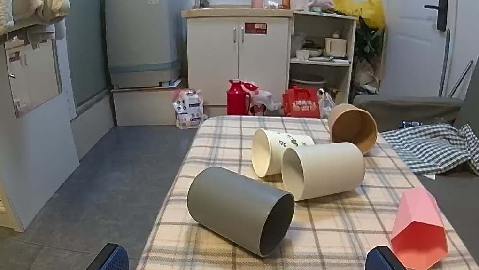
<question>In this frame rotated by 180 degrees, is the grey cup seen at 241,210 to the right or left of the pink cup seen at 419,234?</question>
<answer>Right.</answer>
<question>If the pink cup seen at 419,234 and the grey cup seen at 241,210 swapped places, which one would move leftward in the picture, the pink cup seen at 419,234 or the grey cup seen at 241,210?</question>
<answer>The pink cup.</answer>
